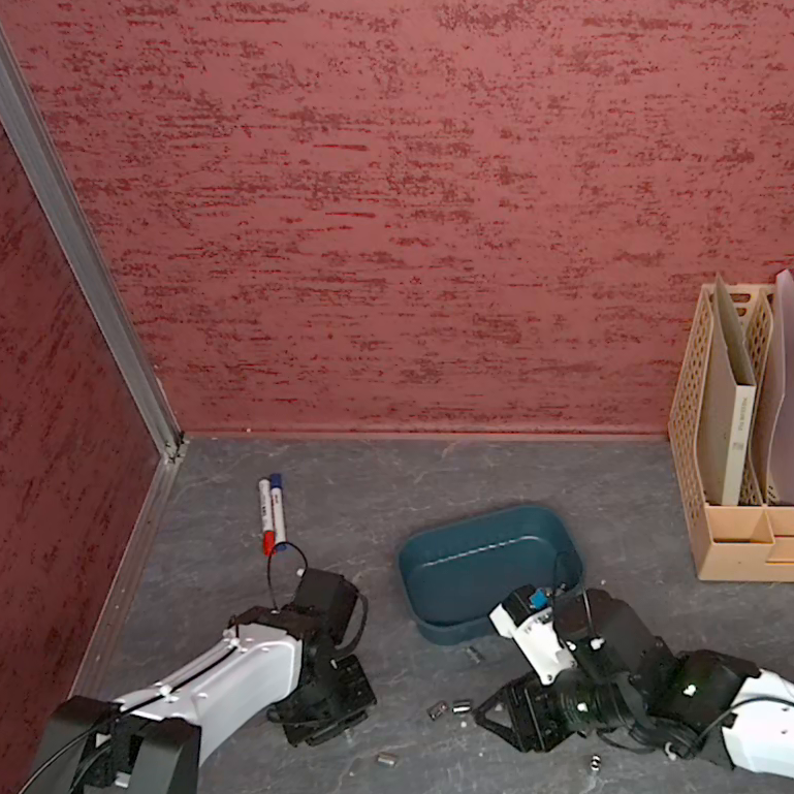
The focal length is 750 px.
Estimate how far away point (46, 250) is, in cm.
94.3
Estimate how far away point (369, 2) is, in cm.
77.5
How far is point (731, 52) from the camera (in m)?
0.813
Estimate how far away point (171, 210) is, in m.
0.962
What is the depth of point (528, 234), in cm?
98.6
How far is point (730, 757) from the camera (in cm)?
56.6
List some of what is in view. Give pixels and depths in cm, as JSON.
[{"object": "beige folder in organizer", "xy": [730, 385], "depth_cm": 87.9}]
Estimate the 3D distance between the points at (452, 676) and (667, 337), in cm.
58.8
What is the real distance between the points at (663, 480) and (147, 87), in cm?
86.1
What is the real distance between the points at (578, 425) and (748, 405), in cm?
40.0
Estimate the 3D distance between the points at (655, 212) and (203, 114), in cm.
55.6
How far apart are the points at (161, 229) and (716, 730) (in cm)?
91.0
